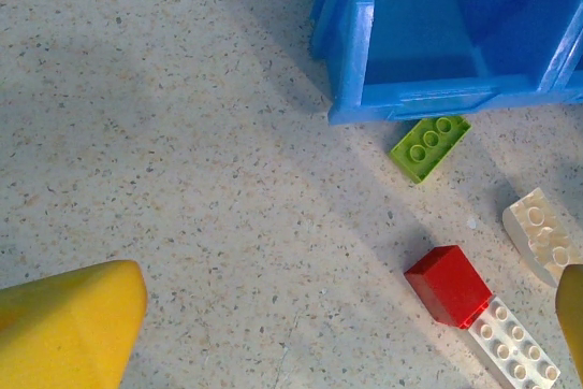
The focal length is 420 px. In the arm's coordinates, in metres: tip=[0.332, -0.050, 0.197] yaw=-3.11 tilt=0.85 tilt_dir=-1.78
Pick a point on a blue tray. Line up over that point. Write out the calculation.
Blue tray: at (463, 89)
Where the gripper would land: (272, 284)
Error right in the picture ≈ 0.111 m
Error up in the picture ≈ 0.123 m
Picture right, in the arm's axes = (cos(yaw), sin(yaw)) = (cos(-3.11), sin(-3.11)) = (-1.000, -0.032)
Picture up, in the arm's axes = (-sin(yaw), cos(yaw)) = (0.032, -1.000)
Move = error right * picture right + error up * picture up = 0.111 * (-1.000, -0.032) + 0.123 * (0.032, -1.000) = (-0.107, -0.127) m
Target = tip + move = (0.332, -0.050) + (-0.107, -0.127) = (0.225, -0.177) m
Distance to move = sqrt((-0.107)^2 + (-0.127)^2) = 0.166 m
Already lined up (within 0.02 m)? 0.166 >= 0.02, so no
